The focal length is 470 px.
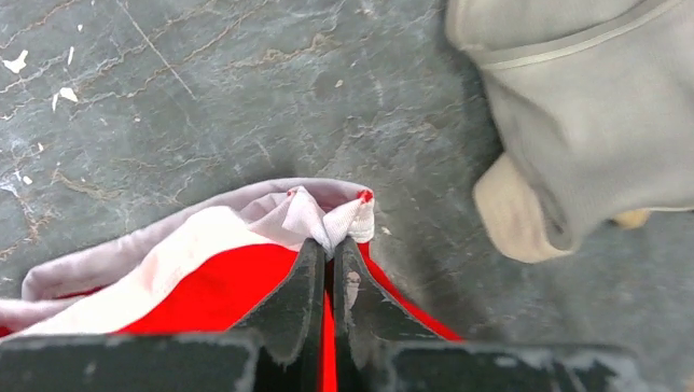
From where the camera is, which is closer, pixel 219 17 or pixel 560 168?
pixel 560 168

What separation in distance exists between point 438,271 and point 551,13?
13.1 centimetres

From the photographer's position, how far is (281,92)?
219 millimetres

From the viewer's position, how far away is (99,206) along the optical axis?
0.681ft

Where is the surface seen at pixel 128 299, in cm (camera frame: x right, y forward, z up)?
(-9.6, 20.2, -4.6)

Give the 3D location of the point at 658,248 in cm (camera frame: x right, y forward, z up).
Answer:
(17.0, 25.6, -2.8)

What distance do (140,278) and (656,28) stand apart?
9.53 inches

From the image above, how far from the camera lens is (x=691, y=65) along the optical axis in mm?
188

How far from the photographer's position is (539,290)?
0.244 m

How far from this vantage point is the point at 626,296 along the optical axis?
25.3 centimetres

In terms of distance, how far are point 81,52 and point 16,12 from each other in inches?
1.24

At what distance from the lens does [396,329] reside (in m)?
0.079

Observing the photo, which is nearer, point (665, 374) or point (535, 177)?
point (535, 177)

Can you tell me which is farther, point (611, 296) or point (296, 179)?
point (611, 296)

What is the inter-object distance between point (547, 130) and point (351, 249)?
0.117 meters

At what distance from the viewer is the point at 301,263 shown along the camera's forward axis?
0.118 meters

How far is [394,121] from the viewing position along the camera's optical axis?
0.229 m

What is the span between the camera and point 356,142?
0.226 meters

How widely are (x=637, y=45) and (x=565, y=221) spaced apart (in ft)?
0.265

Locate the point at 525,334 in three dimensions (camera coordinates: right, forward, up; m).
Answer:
(0.092, 0.244, -0.072)

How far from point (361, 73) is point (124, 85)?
4.32 inches
